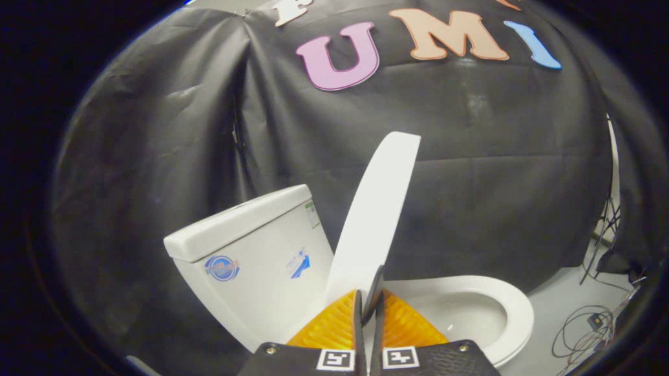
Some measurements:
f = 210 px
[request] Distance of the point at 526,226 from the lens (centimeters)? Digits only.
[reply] 47.6
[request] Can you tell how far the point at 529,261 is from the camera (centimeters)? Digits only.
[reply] 47.9
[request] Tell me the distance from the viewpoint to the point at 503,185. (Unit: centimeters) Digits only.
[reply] 50.3
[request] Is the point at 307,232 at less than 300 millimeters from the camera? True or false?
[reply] False.
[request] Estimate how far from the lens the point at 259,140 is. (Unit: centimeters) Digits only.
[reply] 74.9
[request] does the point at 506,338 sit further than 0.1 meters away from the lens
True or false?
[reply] True.
